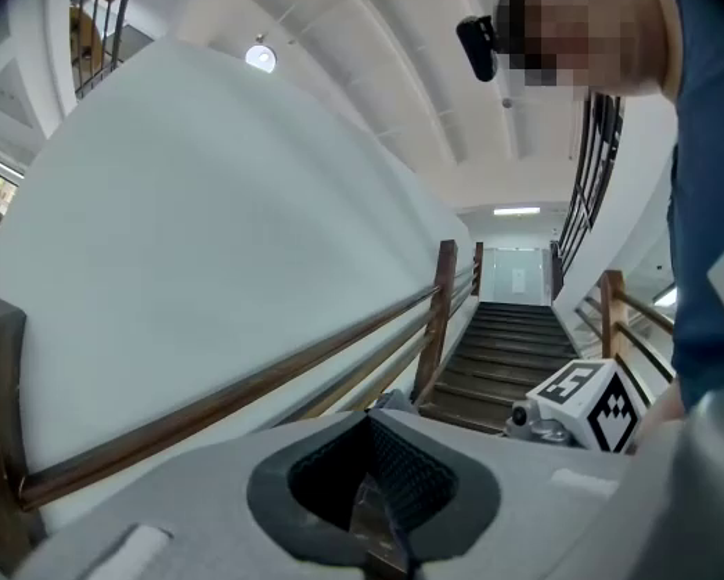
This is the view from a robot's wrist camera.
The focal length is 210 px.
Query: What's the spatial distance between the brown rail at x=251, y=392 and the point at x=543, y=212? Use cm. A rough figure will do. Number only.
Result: 624
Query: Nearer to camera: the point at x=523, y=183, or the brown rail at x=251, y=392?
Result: brown rail at x=251, y=392
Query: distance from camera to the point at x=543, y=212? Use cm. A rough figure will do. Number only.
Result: 396
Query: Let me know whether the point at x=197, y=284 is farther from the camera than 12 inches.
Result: Yes
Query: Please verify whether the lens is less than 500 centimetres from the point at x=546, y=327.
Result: Yes
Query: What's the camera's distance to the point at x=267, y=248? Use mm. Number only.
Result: 612
